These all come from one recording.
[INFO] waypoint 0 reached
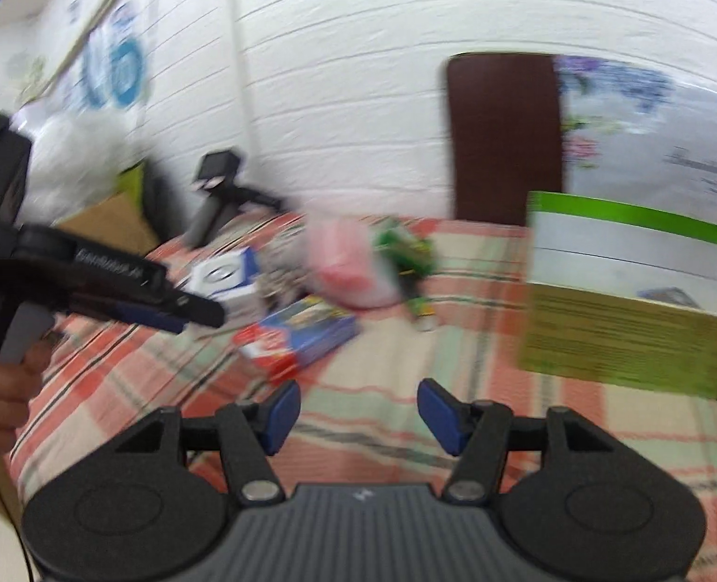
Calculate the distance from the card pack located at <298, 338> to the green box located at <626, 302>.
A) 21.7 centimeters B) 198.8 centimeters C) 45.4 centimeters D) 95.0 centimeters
A)
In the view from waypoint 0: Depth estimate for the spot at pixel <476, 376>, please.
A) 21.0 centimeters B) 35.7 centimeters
A)
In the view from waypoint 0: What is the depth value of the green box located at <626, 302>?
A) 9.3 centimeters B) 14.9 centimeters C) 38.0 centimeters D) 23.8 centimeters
B)
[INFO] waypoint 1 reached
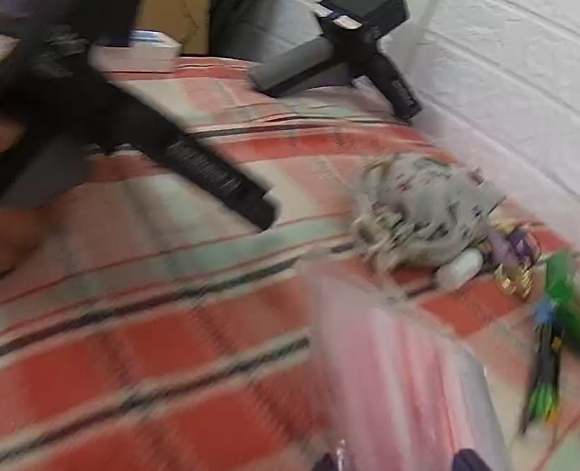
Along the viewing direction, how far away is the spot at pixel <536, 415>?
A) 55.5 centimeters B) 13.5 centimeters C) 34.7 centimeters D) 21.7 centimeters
D)
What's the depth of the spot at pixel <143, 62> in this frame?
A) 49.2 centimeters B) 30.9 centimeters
A)
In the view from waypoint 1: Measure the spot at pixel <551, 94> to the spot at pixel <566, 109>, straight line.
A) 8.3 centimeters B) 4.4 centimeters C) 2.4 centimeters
C)
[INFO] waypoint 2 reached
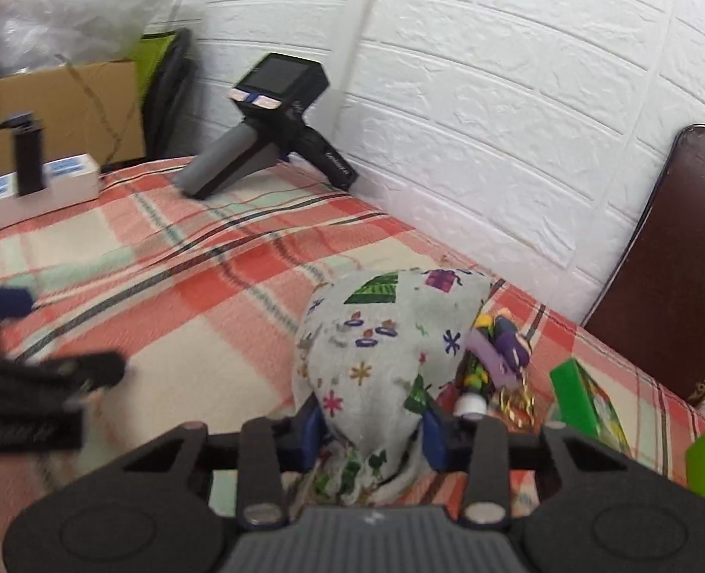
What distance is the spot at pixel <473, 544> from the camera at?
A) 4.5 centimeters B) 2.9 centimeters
A)
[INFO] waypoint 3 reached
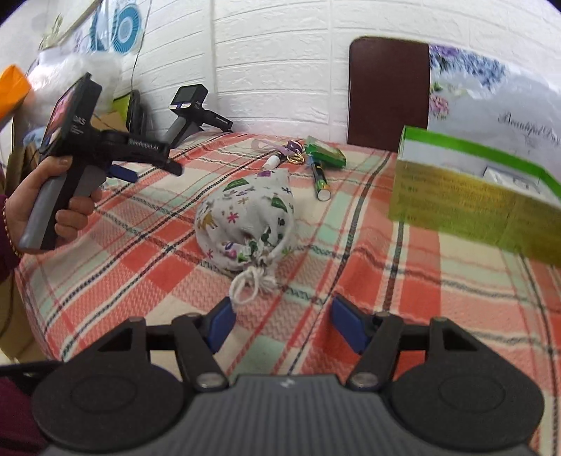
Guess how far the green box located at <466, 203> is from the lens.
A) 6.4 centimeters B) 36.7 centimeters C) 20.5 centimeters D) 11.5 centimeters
C)
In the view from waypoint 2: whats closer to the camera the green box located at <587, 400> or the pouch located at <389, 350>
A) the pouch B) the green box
A)
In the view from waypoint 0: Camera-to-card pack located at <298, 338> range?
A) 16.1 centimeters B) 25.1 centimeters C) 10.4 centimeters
B)
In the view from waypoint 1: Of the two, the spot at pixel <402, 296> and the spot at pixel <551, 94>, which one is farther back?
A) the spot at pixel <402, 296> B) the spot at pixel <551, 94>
B)
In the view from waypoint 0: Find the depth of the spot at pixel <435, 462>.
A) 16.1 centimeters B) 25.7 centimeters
A)
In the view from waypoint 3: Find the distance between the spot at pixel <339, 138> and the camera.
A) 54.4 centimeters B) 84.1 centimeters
A)
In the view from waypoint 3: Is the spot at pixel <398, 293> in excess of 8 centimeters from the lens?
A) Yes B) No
A)
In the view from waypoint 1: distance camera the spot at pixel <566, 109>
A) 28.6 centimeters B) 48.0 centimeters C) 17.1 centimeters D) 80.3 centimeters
B)
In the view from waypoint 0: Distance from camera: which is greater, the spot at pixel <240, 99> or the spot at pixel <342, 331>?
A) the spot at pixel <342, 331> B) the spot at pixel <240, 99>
B)
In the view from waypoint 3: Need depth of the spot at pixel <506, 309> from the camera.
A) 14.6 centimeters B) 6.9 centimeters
A)
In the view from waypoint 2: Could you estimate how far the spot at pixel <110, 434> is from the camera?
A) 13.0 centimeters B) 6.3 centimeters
A)
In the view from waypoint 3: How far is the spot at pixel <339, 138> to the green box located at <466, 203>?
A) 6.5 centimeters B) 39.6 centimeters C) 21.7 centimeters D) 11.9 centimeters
B)
